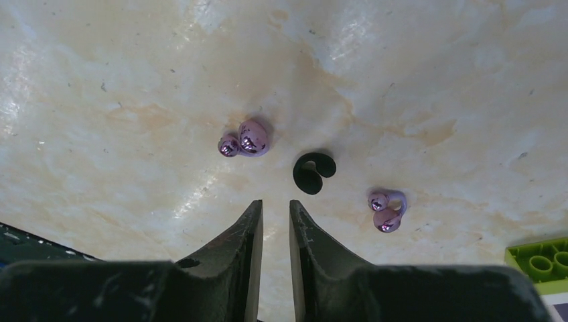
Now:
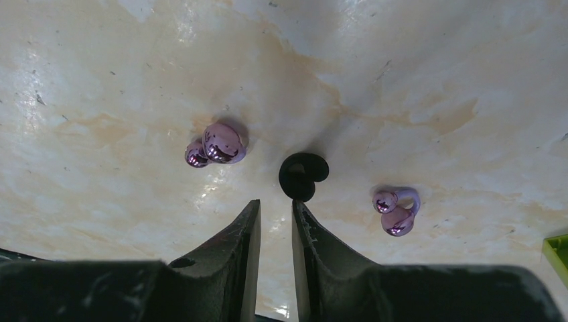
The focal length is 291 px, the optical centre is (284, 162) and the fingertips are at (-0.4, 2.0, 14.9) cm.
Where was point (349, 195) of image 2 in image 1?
[348, 194]
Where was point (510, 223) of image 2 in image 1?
[479, 230]
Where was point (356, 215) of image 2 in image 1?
[351, 214]
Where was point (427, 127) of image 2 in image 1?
[417, 139]
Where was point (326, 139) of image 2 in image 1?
[336, 142]
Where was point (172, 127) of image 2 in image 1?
[210, 121]
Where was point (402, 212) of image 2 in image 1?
[392, 213]
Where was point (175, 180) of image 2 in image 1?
[201, 169]
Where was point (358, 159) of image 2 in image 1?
[359, 162]
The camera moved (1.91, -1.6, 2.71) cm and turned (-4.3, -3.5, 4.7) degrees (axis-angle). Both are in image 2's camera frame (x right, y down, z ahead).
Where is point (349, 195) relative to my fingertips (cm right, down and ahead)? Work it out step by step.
Match in image 1: (348, 194)
Lens distortion: small
Without the rotation = (348, 194) rotated by (4.3, 3.5, -4.7) degrees = (368, 166)
Parallax in y = 166 - 195 = -29 px
Pixels from centre = 166 - 162 = 4 px
Depth = (focal length · move down - pixels from centre · move ahead) / parallax = (291 · (-1.6) - 4 · 2.71) / (-29) = (-465.6 - 10.84) / (-29) = -476.44 / (-29) = 16.4 cm
Right of the camera = (x - centre x) · depth / focal length = (349 - 284) · 16.4 / 291 = 3.7 cm
Down from the camera = (y - centre y) · depth / focal length = (195 - 162) · 16.4 / 291 = 1.9 cm
From the fingertips = (right, down, depth) - fingertips = (3.7, 1.9, 16.4) - (-0.4, 2.0, 14.9) = (4.1, -0.1, 1.5) cm
Between the fingers? maybe
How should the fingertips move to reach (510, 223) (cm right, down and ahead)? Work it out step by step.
Match in image 1: (479, 230)
Lens distortion: small
Without the rotation = (479, 230) rotated by (4.3, 3.5, -4.7) degrees = (507, 192)
Parallax in y = 192 - 223 = -31 px
Pixels from centre = 192 - 162 = 30 px
Depth = (focal length · move down - pixels from centre · move ahead) / parallax = (291 · (-1.6) - 30 · 2.71) / (-31) = (-465.6 - 81.3) / (-31) = -546.9 / (-31) = 17.6 cm
Right of the camera ≈ 13.9 cm
Down from the camera ≈ 3.7 cm
From the fingertips = (right, down, depth) - fingertips = (13.9, 3.7, 17.6) - (-0.4, 2.0, 14.9) = (14.3, 1.7, 2.7) cm
Between the fingers? no
